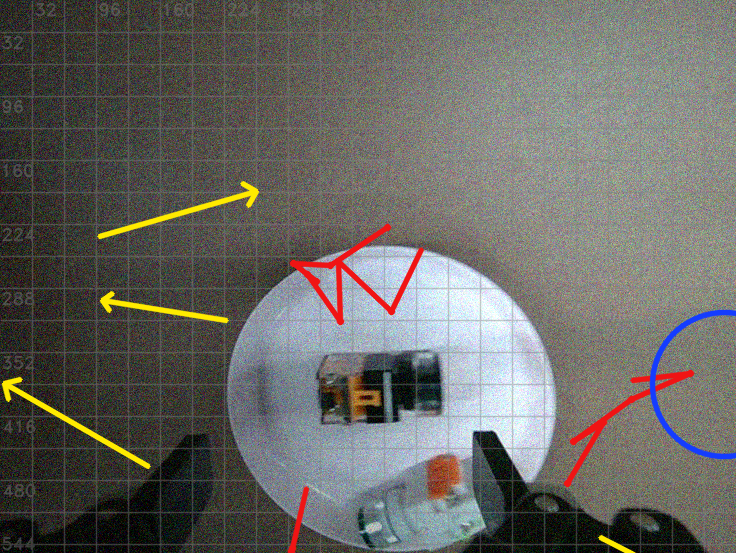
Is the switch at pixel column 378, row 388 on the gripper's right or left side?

Right.

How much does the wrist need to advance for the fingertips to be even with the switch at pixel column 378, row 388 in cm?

6.6 cm.

